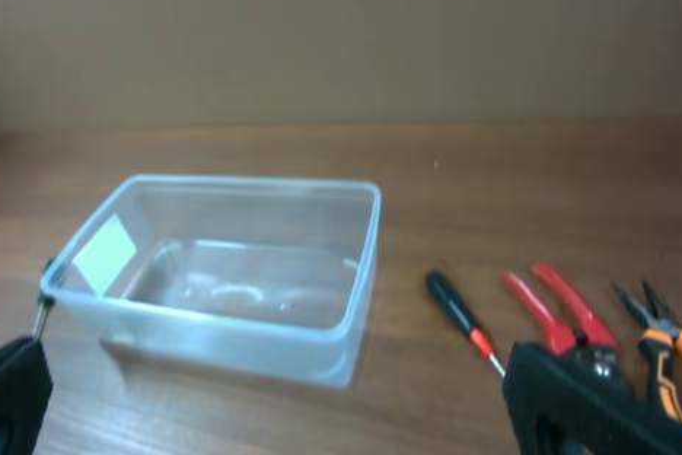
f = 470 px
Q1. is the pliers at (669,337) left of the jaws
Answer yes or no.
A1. No.

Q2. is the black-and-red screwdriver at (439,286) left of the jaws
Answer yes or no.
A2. No.

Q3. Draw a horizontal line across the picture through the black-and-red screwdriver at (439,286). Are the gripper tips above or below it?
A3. In the picture, the gripper tips are below the black-and-red screwdriver at (439,286).

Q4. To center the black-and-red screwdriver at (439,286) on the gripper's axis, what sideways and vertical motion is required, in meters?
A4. It's 0.154 meters to the right and 0.204 meters down.

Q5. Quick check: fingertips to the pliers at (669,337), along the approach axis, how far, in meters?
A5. Still 0.221 meters.

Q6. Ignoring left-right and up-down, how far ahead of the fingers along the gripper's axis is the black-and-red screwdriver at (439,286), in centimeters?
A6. 30.8 centimeters along the approach axis.

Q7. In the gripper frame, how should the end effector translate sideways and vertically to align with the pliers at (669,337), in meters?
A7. In the gripper's own frame, pointing the fingers straight at the pliers at (669,337) calls for a shift of 0.310 meters to the right and 0.190 meters down.

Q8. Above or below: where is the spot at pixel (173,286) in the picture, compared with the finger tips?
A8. The spot at pixel (173,286) appears above the finger tips in the picture.

